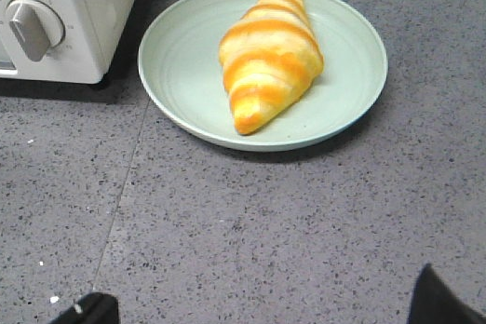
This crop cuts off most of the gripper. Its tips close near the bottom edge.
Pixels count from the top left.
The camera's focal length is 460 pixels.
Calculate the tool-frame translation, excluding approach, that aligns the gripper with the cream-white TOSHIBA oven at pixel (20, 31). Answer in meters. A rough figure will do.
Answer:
Left 0.15 meters; up 0.07 meters
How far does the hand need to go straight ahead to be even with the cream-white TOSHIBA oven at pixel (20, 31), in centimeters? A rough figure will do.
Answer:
20 centimeters
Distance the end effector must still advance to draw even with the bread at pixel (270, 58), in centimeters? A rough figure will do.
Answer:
26 centimeters
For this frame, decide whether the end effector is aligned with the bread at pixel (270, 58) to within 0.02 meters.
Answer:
No
